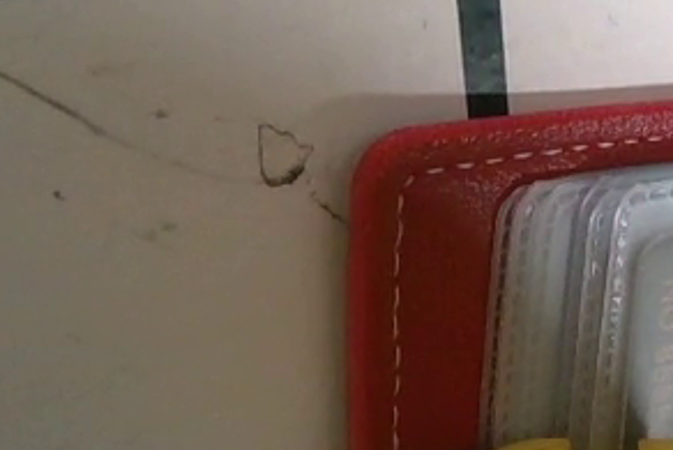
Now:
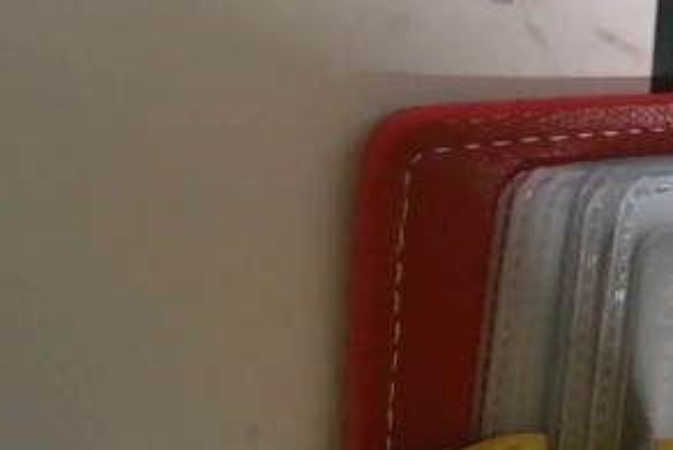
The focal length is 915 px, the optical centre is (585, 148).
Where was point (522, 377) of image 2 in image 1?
moved
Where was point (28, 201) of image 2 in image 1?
out of view
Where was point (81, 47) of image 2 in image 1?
out of view
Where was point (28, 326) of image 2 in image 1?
out of view
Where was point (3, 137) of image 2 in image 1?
out of view
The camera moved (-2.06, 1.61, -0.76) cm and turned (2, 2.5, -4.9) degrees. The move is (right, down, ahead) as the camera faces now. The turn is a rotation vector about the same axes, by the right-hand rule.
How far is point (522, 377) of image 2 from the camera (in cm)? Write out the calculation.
Match in image 1: it moved, so can't triangulate
Depth ≈ 8.7 cm
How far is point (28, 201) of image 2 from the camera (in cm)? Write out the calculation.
Match in image 1: out of view, so can't triangulate
Depth ≈ 6.4 cm
